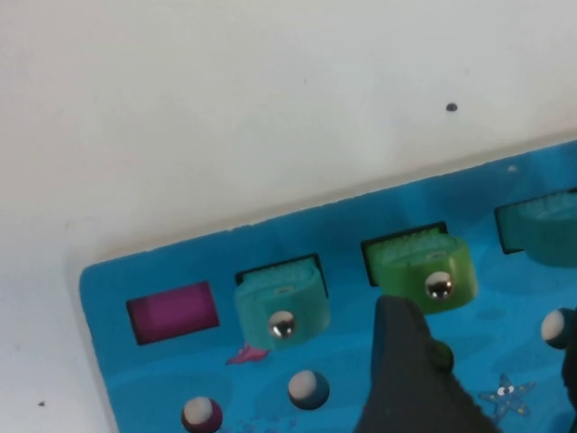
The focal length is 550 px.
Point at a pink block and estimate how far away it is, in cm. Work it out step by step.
Location: (183, 310)
Edge pixels: (132, 323), (213, 303)
Span in pixels = sqrt((213 - 132)^2 + (323 - 303)^2) = 83 px
Physical span ≈ 2.6 cm
Depth = focal length * physical span / span in pixels = 550 * 2.6 / 83 = 17.2 cm
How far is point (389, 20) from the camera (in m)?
0.17
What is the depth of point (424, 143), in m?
0.17
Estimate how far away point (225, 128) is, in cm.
17.0
